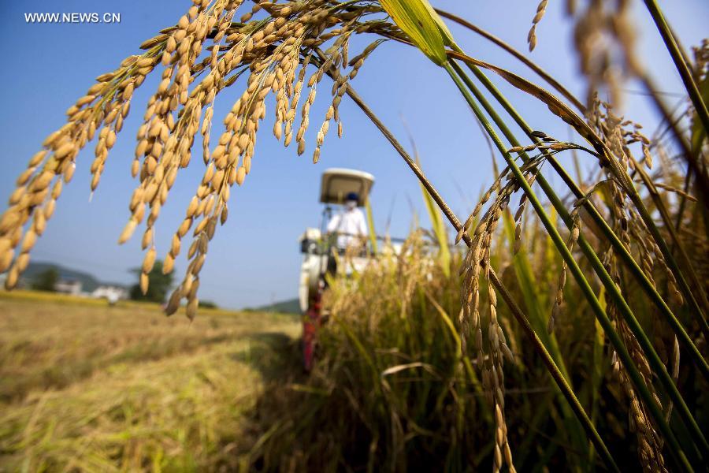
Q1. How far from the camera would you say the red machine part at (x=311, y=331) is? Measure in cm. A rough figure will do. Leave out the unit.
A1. 457

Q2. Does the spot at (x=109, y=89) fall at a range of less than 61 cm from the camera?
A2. No.

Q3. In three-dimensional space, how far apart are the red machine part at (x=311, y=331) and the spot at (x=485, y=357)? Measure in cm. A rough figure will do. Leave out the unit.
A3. 328

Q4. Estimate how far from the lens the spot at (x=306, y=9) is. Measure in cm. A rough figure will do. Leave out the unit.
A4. 162

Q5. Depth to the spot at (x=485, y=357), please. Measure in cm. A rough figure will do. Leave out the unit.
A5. 150

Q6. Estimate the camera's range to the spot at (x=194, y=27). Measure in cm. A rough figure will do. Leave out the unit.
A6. 153

